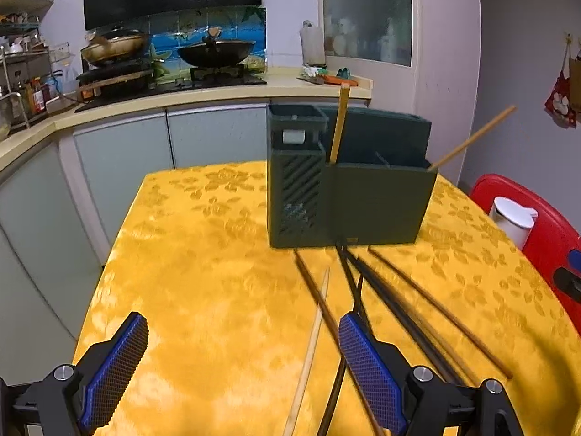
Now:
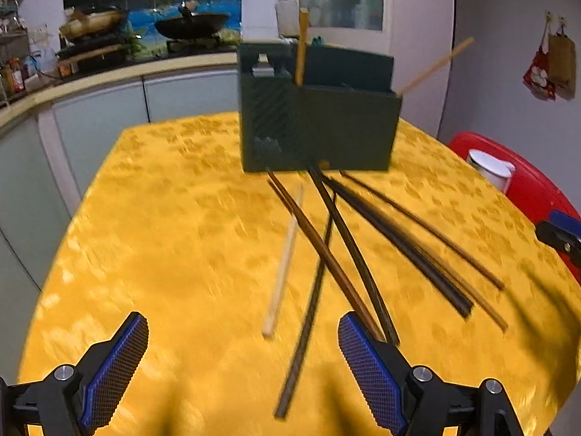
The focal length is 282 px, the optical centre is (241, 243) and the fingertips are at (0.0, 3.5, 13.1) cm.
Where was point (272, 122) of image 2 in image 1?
[303, 201]
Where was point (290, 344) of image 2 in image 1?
out of view
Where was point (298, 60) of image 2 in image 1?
[334, 139]
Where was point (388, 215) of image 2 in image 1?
[411, 304]
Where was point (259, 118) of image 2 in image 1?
[290, 197]
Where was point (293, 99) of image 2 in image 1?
[326, 178]
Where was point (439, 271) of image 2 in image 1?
[451, 369]
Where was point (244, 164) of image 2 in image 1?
[270, 238]
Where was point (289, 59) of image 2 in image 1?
[324, 134]
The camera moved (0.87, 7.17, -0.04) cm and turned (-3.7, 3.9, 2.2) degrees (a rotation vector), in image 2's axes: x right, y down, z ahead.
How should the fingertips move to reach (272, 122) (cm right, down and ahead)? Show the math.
In image 1: (303, 201)
Lens distortion: too large to triangulate
Depth ≈ 30.4 cm
Right of the camera ≈ 3.7 cm
Down from the camera ≈ -14.0 cm
From the fingertips = (right, down, depth) − fingertips = (3.7, -14.0, 30.4) − (0.0, 3.5, 13.1) = (3.7, -17.5, 17.3) cm
If I closed now, would that point be between the fingertips? no
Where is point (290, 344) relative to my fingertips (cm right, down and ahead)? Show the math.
In image 1: out of view, so can't triangulate
Depth ≈ 17.8 cm
Right of the camera ≈ 3.3 cm
Down from the camera ≈ 6.8 cm
From the fingertips = (right, down, depth) − fingertips = (3.3, 6.8, 17.8) − (0.0, 3.5, 13.1) = (3.3, 3.3, 4.7) cm
If I closed now, would that point be between the fingertips? no
